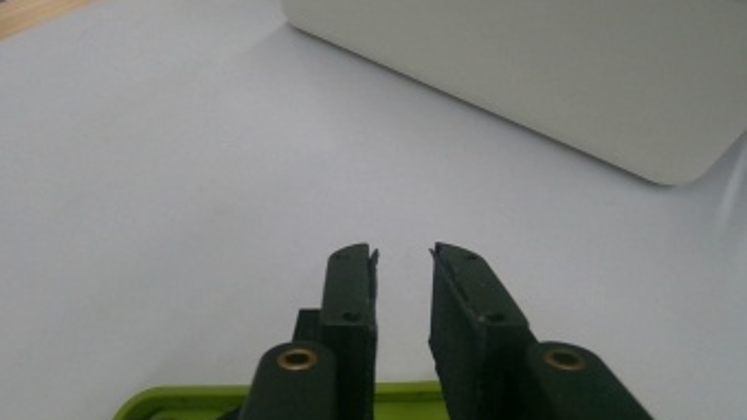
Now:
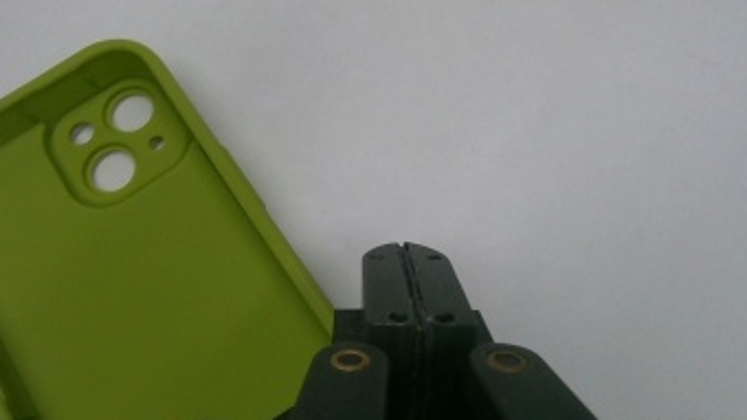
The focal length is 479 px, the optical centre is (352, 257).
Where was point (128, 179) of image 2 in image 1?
out of view
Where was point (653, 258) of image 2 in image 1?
out of view
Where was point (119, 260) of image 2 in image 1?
out of view
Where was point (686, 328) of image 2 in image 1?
out of view
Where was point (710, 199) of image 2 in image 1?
out of view
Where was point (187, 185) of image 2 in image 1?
out of view
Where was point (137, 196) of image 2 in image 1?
out of view
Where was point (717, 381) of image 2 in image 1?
out of view
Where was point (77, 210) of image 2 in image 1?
out of view
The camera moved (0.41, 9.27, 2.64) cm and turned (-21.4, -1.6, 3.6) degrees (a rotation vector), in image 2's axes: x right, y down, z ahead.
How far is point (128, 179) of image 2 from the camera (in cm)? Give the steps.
In image 1: out of view, so can't triangulate
Depth ~ 13.0 cm
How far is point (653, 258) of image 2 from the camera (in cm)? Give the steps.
In image 1: out of view, so can't triangulate
Depth ~ 11.9 cm
